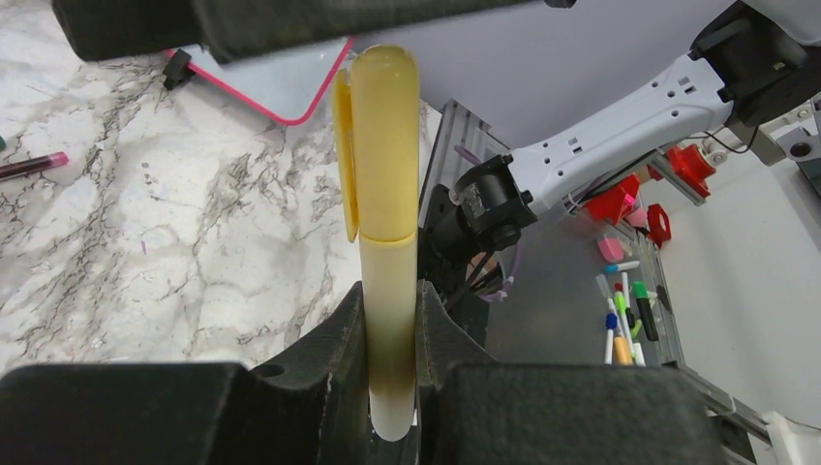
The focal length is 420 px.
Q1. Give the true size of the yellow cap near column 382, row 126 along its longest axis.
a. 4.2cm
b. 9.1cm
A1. a

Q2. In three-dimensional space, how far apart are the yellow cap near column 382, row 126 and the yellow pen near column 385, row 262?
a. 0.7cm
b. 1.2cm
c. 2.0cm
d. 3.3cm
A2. d

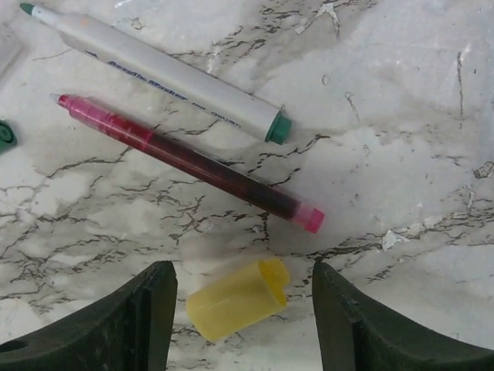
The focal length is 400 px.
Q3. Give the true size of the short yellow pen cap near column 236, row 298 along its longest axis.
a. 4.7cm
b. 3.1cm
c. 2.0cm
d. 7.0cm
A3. a

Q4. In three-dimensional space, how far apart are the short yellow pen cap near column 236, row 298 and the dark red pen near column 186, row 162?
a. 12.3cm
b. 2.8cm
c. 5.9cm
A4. c

